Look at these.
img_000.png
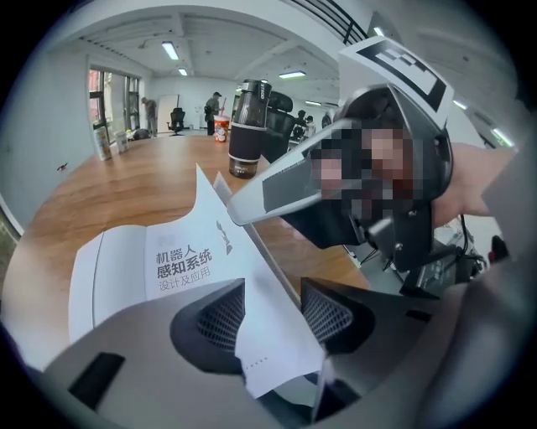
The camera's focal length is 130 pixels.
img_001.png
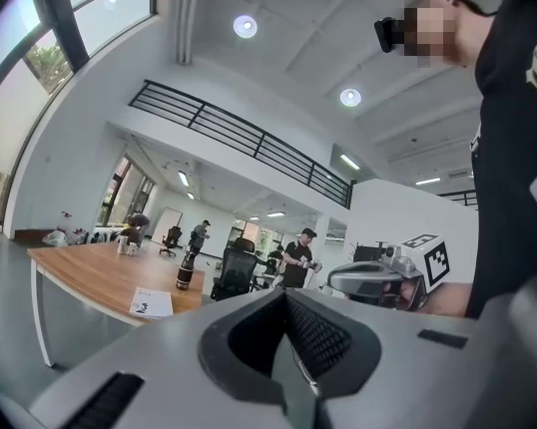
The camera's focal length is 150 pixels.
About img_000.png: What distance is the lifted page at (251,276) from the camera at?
16.0 centimetres
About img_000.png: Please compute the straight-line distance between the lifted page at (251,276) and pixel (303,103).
675.0 centimetres
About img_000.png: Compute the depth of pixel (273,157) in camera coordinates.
146.0 centimetres
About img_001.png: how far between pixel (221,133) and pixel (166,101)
152.4 centimetres
